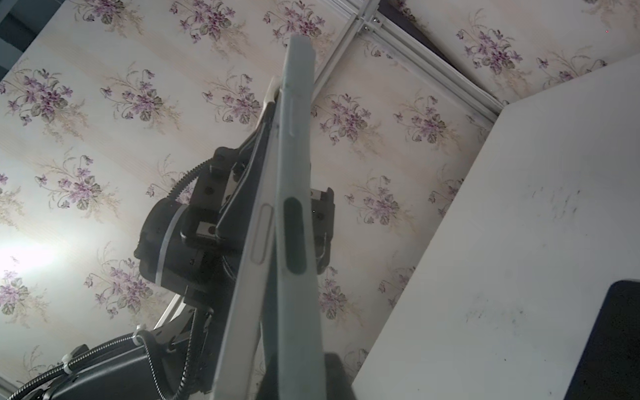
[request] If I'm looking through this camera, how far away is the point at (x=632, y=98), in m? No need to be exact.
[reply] Estimated at 0.47 m.
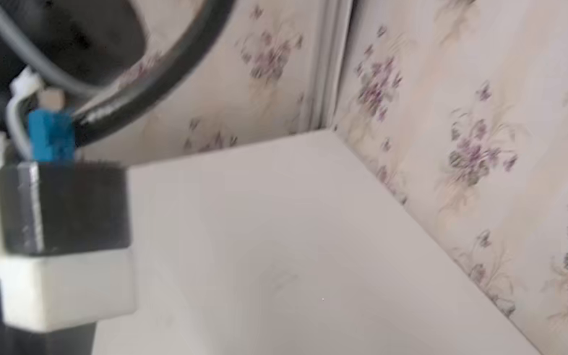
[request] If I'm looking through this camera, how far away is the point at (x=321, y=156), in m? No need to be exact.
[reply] Estimated at 0.86 m.
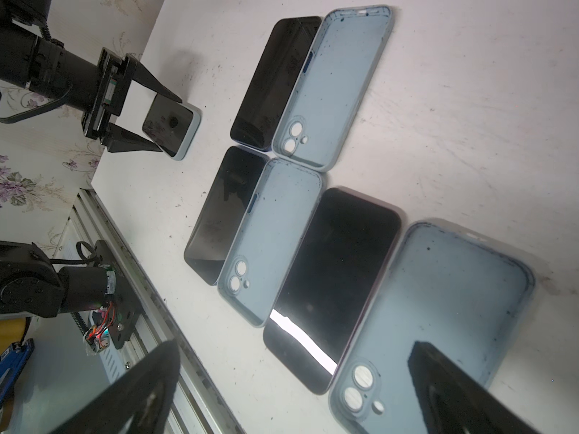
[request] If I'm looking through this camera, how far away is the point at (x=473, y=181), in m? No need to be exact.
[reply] Estimated at 0.16 m.
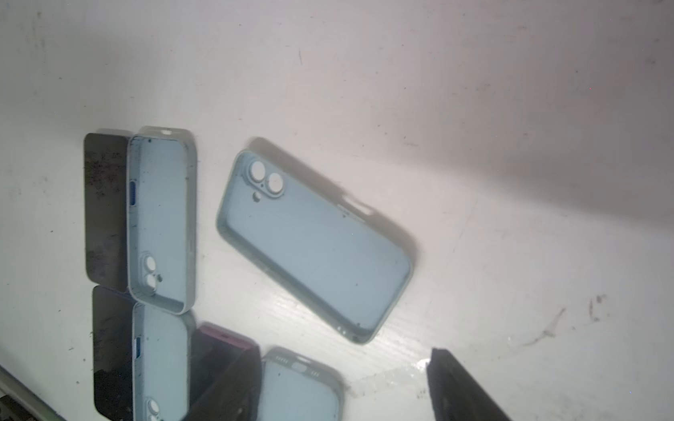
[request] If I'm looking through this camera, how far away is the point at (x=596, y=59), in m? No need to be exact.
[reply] Estimated at 0.13 m.
